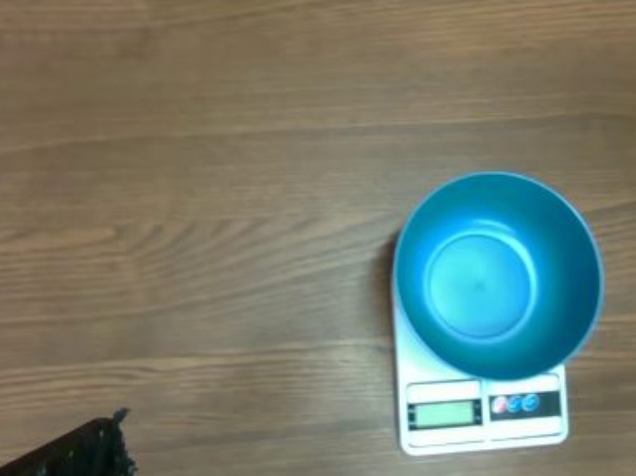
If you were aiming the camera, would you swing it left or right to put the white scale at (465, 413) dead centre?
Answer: right
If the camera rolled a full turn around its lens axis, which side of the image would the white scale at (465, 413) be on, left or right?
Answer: right
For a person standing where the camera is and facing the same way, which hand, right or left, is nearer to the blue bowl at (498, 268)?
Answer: right
